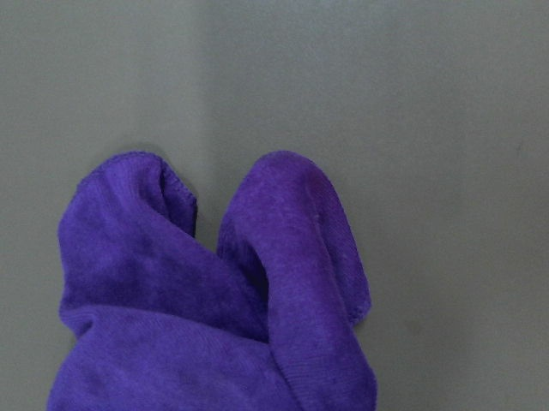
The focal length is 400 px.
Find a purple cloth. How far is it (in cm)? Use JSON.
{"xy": [185, 327], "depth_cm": 16.4}
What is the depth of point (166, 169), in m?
0.195
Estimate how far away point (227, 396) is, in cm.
15.4
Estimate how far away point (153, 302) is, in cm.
18.7
